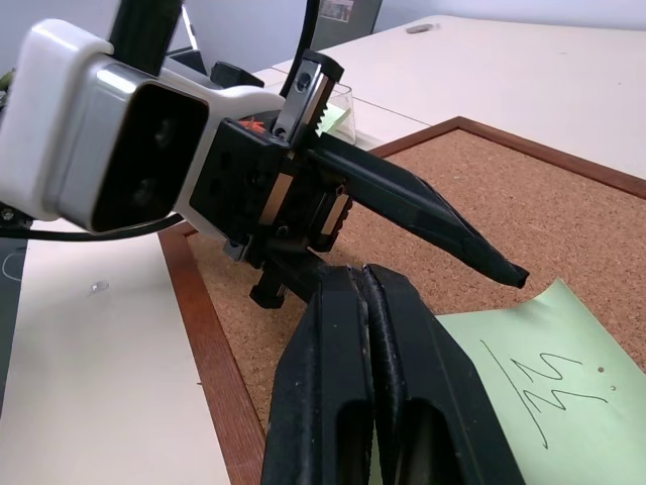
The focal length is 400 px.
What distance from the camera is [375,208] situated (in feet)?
0.437

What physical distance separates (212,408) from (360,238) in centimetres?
13.1

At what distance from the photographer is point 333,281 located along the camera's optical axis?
0.083 m

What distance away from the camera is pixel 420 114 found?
42.8 centimetres

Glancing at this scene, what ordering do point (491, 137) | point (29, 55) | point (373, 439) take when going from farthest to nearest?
point (491, 137) > point (29, 55) > point (373, 439)

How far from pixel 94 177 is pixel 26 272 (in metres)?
0.283

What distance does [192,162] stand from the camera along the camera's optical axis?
0.134 meters

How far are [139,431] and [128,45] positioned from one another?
165mm

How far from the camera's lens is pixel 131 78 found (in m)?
0.093

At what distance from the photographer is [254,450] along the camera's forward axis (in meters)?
0.157

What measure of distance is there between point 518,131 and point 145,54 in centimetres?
34.9

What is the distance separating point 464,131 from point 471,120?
2.4 cm

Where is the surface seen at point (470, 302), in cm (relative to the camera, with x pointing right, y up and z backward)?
(7.8, -3.0, -19.7)

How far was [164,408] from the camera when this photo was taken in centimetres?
19.1

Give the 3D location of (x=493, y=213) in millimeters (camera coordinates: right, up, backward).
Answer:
(114, 19, -251)

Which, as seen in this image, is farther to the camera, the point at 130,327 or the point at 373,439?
the point at 130,327

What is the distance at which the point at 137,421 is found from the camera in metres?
0.188

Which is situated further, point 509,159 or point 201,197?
point 509,159

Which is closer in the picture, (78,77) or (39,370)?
(78,77)

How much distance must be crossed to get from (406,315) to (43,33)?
10.1 cm

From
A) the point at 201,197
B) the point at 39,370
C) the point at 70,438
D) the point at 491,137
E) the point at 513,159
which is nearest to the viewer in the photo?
the point at 201,197

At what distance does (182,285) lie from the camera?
25.7 centimetres

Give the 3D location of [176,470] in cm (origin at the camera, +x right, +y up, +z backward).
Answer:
(-5.8, -9.5, -16.5)
